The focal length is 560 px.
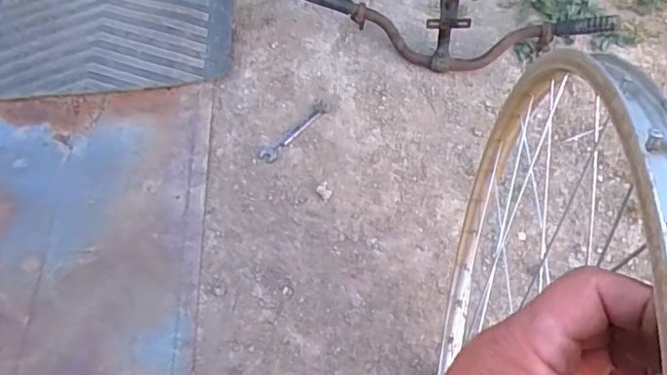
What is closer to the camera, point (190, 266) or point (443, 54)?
point (190, 266)

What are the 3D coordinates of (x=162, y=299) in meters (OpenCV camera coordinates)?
(-0.241, 0.159, 0.797)

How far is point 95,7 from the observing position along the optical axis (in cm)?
102.4

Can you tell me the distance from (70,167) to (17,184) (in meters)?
0.08

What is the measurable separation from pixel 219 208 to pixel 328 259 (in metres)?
0.19

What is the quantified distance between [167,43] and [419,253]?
0.58 m

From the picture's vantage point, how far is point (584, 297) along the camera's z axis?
0.21 metres

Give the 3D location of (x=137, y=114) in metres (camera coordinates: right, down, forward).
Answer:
(-0.330, -0.124, 0.949)

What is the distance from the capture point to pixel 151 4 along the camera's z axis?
105.1cm

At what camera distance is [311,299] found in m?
0.81

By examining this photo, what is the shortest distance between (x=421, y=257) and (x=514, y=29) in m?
0.49

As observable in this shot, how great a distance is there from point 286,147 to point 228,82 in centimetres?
17.0

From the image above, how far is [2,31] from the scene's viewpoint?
3.172 feet

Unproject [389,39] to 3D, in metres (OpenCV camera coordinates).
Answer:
(0.101, -0.267, 1.017)

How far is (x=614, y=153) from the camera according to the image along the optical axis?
2.921ft

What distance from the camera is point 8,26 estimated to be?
3.185 feet

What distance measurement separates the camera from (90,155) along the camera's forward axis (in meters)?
0.92

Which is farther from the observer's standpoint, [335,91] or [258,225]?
[335,91]

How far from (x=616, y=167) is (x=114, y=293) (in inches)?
31.00

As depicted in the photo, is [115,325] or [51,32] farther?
[51,32]

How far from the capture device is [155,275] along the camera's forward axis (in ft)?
2.70
